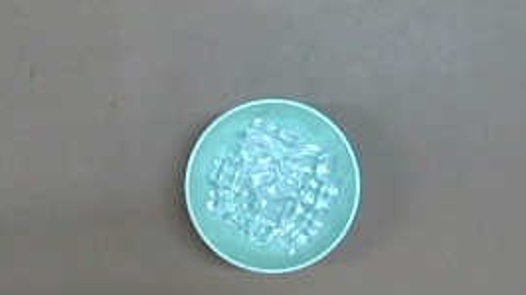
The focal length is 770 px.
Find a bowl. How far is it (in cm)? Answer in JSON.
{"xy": [301, 125], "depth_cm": 61.5}
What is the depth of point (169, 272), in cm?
64.8
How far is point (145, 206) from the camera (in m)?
0.643
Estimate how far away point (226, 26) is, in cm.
63.3
